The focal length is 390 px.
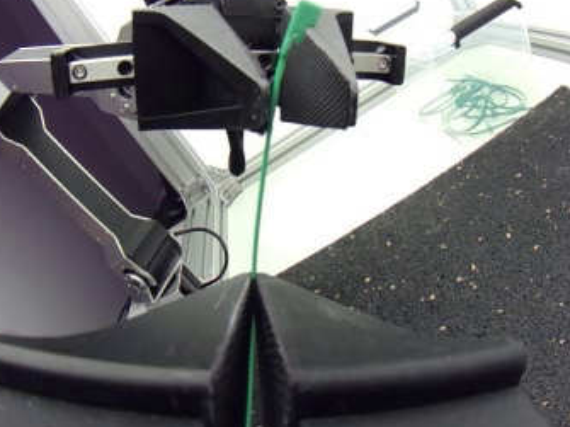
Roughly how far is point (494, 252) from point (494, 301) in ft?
0.193

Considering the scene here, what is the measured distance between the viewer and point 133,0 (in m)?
0.646

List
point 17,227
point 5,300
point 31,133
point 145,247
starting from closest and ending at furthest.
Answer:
point 31,133, point 145,247, point 5,300, point 17,227

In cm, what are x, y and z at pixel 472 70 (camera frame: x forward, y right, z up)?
(63.0, 35.6, 25.8)

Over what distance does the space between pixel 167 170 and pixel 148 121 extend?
26.43 inches

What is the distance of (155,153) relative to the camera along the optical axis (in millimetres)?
759

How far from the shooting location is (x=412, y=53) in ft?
1.363

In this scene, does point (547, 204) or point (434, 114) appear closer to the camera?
point (547, 204)

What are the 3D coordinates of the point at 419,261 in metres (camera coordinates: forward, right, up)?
(0.396, 0.144, -0.053)

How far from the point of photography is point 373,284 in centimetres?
40.9

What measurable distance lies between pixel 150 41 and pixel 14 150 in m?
0.339

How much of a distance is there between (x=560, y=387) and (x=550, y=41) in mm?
570

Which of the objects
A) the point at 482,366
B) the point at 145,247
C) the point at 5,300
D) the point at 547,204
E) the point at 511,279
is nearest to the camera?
the point at 482,366

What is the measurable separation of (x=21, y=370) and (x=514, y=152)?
507 millimetres

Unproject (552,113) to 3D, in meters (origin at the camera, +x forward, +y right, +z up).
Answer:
(0.421, 0.365, 0.125)

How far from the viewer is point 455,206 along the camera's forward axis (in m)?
0.423

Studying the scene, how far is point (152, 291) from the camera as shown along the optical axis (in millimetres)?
459

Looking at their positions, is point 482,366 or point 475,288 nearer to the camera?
point 482,366

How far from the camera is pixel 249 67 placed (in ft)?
0.370

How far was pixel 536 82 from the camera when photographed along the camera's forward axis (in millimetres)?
503

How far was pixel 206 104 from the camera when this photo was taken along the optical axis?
0.473 ft

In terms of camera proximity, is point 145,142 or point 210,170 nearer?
point 145,142

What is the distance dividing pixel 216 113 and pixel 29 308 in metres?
1.526
